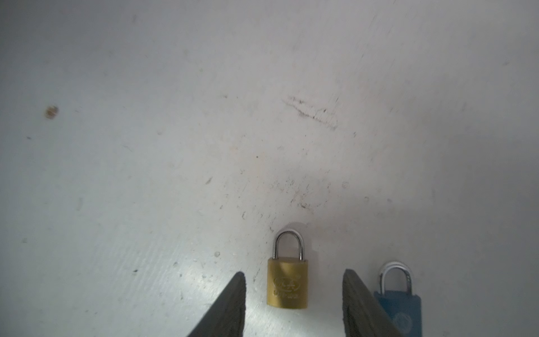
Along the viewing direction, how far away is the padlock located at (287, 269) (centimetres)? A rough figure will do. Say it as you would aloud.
Eleven centimetres
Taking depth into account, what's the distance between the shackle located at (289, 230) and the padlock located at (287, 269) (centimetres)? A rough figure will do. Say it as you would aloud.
Two centimetres
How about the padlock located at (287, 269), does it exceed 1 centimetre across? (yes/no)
Yes
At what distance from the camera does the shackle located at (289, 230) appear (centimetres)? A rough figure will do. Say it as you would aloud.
Twelve centimetres
